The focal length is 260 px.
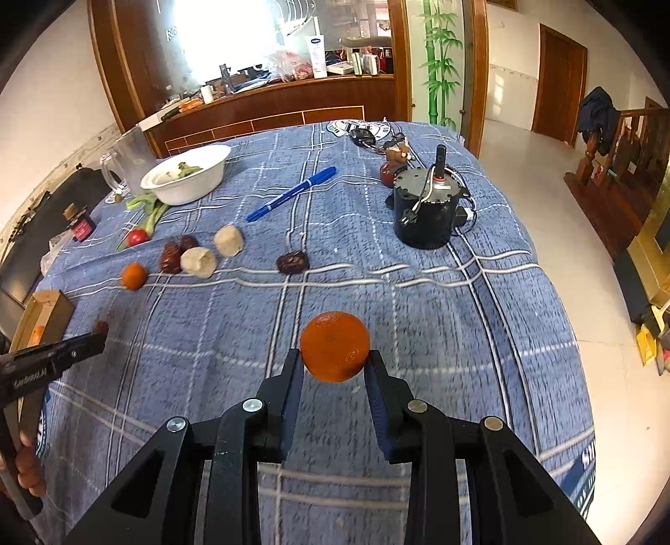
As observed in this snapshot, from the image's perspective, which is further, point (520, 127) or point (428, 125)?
point (520, 127)

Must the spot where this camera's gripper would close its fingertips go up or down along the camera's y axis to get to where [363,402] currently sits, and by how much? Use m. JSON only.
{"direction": "down", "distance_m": 0.032}

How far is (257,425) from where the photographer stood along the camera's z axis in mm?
68

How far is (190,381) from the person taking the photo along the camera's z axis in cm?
16.6

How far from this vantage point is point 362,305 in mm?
190

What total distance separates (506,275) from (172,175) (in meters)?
0.484

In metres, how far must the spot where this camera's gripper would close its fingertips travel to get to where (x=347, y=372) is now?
0.022

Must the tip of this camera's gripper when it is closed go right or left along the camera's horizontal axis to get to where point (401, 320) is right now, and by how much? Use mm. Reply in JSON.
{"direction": "right", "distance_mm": 49}

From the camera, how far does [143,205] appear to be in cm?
36.8

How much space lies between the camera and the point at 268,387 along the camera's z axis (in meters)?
0.085

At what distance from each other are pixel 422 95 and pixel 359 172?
726mm

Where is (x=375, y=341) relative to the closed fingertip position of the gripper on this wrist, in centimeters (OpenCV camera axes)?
(2.9, -0.1, 4.1)

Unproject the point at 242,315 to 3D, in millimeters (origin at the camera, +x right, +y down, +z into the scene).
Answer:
(-72, 21, 199)

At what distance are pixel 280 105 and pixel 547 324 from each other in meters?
0.923

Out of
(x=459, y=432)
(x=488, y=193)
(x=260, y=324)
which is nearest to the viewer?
(x=459, y=432)

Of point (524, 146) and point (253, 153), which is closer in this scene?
point (253, 153)

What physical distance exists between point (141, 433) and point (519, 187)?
2.462 meters

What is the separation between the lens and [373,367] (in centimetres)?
10.0

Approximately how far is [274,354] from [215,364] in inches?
1.89

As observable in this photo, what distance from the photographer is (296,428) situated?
140 millimetres

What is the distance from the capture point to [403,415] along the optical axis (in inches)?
2.83

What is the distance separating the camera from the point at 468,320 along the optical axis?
0.167 metres

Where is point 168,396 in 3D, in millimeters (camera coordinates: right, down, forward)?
(-127, 84, 159)

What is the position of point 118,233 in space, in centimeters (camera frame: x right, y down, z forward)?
(-36.6, -9.6, 32.3)

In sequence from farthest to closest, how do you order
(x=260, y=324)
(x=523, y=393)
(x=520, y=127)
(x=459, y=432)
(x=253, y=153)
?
(x=520, y=127)
(x=253, y=153)
(x=260, y=324)
(x=523, y=393)
(x=459, y=432)

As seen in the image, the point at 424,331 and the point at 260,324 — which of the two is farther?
the point at 260,324

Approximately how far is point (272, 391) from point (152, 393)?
0.157 m
